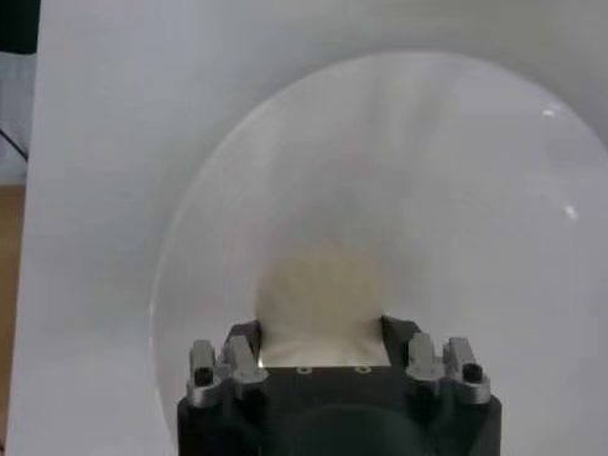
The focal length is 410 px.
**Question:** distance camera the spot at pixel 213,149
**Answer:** Maybe 24.1 cm.

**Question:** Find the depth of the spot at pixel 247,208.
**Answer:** 23.1 cm or so.

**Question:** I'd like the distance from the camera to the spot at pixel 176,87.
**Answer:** About 23.8 cm from the camera.

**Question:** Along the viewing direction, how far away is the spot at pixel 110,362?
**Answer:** Close to 23.4 cm.

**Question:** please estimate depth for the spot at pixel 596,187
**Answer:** Its depth is about 25.6 cm.

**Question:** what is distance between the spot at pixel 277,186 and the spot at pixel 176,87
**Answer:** Looks like 8.3 cm.

